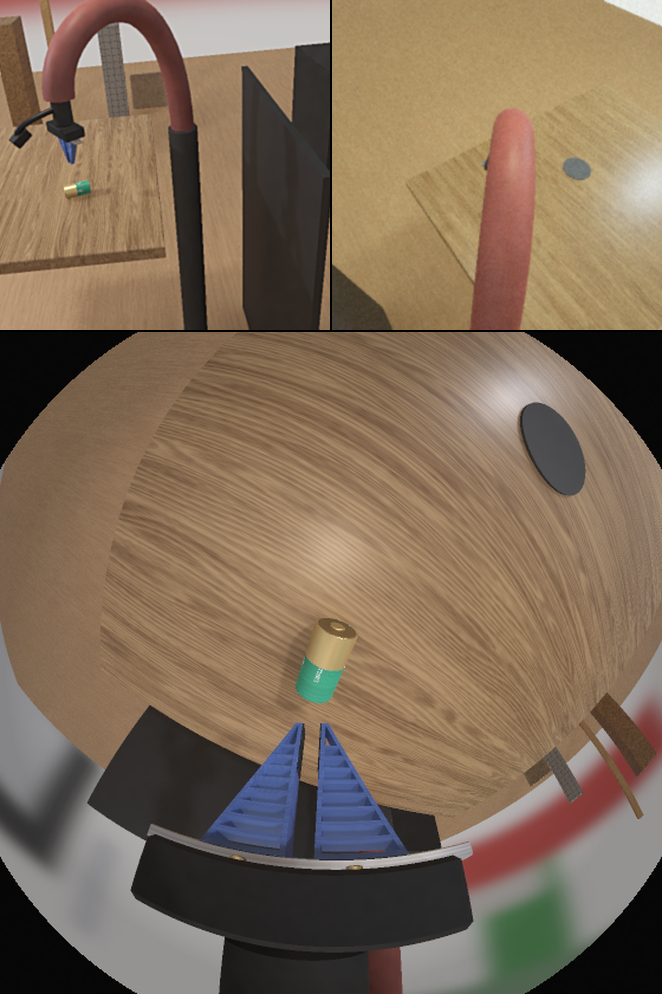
Operator: Say the depth of the battery at (325, 658). Round it. Reply in plain English.
Robot: Seen from the camera, the battery at (325, 658) lies at a depth of 7 in.
Operator: Length of the straight line joining pixel (272, 582) and pixel (440, 437)? Round it. Reply in plain English.
Robot: The 3D distance between pixel (272, 582) and pixel (440, 437) comes to 7 in.
Operator: i need the depth for pixel (456, 493)
Round it. Reply in plain English.
Robot: Pixel (456, 493) appears at a camera distance of 5 in.
Operator: If you measured straight from the battery at (325, 658) to pixel (179, 474) with a ruler, what would you get? Round it. Reply in plain English.
Robot: The vector from the battery at (325, 658) to pixel (179, 474) has a length of 8 in.
Operator: Pixel (473, 695) nearer to the lens than pixel (351, 598)?
Robot: no
Operator: is pixel (272, 582) further away than 4 in from cam
Robot: yes
Operator: depth from camera for pixel (471, 473)
Round it. Reply in plain English.
Robot: The distance between the camera and pixel (471, 473) comes out to 5 in.
